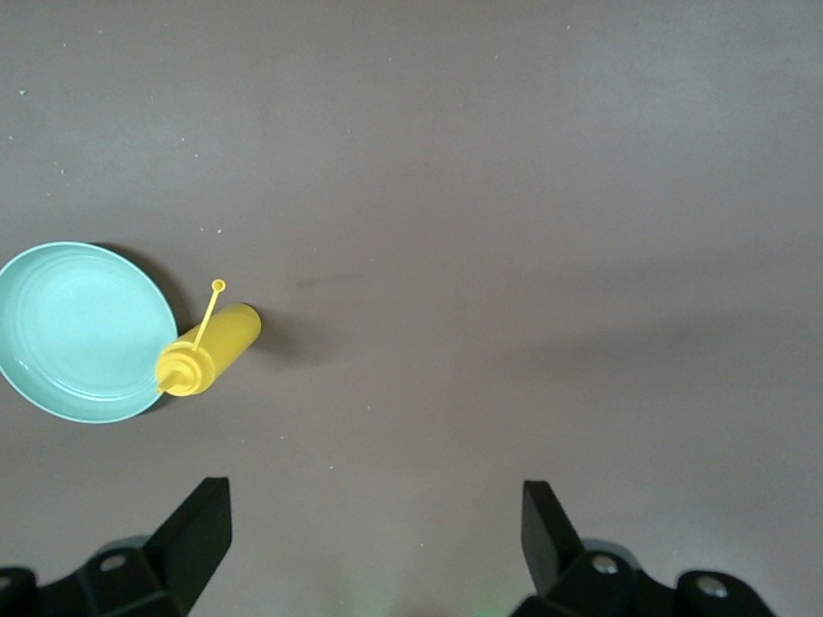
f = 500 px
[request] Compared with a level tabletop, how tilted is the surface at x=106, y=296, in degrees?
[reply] About 2°.
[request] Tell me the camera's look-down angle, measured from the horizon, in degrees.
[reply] About 76°.
